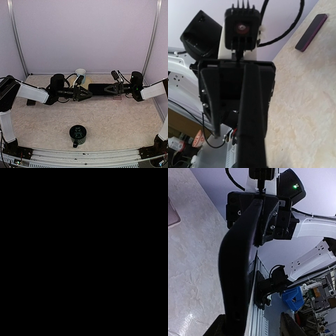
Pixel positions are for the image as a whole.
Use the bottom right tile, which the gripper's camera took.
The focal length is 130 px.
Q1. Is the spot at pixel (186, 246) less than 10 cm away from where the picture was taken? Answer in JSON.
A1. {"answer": false}

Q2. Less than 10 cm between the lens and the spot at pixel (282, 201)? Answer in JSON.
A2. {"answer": false}

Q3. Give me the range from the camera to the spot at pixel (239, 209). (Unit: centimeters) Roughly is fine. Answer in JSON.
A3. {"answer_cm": 20}

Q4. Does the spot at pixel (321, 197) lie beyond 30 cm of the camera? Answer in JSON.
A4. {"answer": true}

